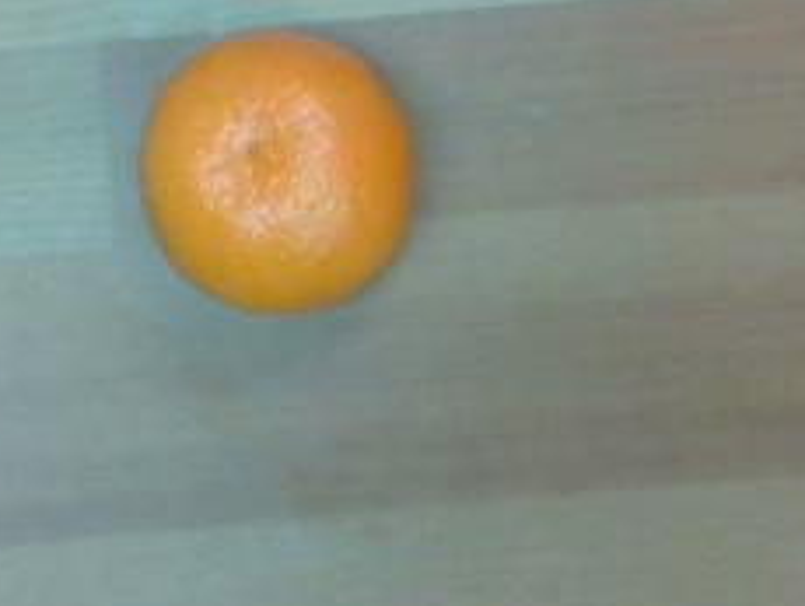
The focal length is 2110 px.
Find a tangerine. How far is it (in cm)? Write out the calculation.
Location: (271, 169)
Edge pixels: (274, 33), (274, 313)
Span in the image = 313 - 33 = 280 px
Actual span ≈ 5.1 cm
Depth = focal length * actual span / span in the image = 2110 * 5.1 / 280 = 38.4 cm
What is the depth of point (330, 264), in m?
0.38
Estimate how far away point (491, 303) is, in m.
0.41
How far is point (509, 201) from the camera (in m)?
0.41
